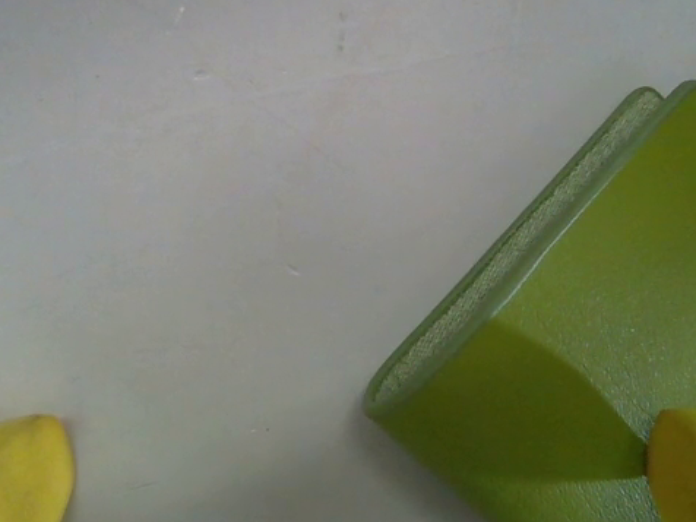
Input: The spot at pixel <322, 253> is how far from the card holder at <638, 319>? I need it in cm. Answer in JSON.
Output: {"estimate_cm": 5.2}
Input: How far away from the viewer does the card holder at <638, 319> sit? I need it in cm. Answer in JSON.
Output: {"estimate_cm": 9.1}
Input: Give me the range from the camera to the spot at pixel <358, 43>. I need it in cm. Answer in JSON.
Output: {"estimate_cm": 9.7}
Input: What's the camera's distance to the spot at pixel <2, 168>? I need it in cm. Answer in JSON.
Output: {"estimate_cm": 9.0}
Input: Is the separation between the spot at pixel <322, 253> and the camera under 6 centimeters? Answer in JSON.
Output: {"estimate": false}
Input: What distance separates the spot at pixel <6, 199> from the camera? I need it in cm. Answer in JSON.
Output: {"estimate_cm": 9.1}
Input: Can you measure the spot at pixel <502, 179> to the spot at pixel <572, 398>? I need it in cm. Answer in JSON.
Output: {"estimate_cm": 3.9}
